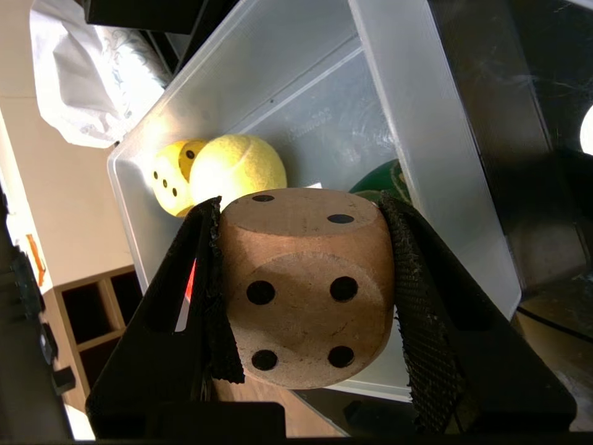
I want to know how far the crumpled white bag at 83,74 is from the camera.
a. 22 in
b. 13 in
b
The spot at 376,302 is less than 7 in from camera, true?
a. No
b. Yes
b
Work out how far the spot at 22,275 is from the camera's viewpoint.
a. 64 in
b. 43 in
b
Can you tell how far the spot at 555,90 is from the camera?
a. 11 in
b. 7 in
b
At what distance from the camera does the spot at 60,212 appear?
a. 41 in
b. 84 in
a
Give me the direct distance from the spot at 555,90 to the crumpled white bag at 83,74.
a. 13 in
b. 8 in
a
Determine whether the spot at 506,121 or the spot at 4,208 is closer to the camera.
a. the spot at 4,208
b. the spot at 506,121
b
